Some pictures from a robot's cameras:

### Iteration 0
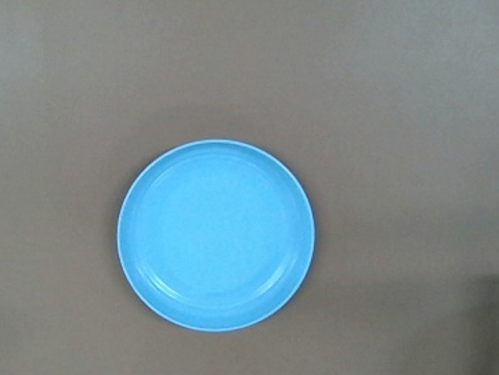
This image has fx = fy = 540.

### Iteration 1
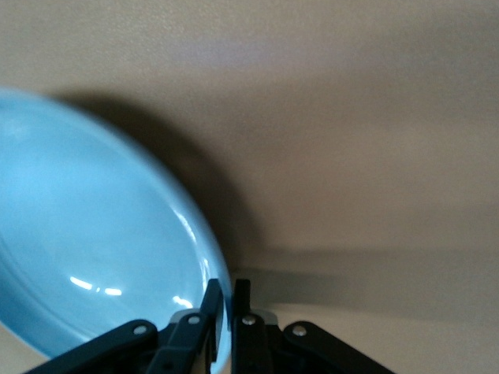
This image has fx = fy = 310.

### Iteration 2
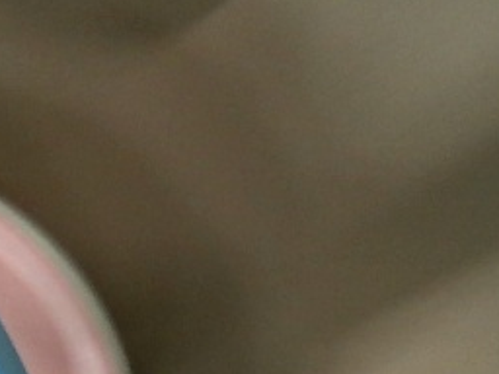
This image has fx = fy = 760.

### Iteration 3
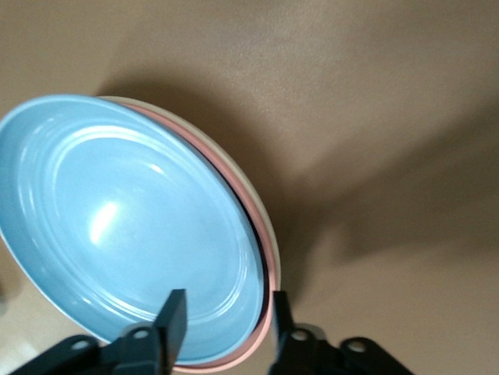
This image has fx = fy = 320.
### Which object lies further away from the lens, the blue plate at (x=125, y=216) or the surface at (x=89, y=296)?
surface at (x=89, y=296)

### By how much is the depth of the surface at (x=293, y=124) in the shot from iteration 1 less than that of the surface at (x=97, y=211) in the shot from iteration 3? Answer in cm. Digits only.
10.0

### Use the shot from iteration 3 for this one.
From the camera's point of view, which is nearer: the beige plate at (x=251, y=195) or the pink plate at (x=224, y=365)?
beige plate

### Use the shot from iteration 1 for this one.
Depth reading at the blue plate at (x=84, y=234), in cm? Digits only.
18.0

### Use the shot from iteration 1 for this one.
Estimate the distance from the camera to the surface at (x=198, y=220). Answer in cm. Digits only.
13.9

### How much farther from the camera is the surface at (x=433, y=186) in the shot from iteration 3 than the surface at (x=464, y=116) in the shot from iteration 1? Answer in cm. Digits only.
5.6

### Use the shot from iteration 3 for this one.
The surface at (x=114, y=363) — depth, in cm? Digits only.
10.6

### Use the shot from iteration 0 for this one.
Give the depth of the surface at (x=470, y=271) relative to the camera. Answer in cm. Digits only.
59.5

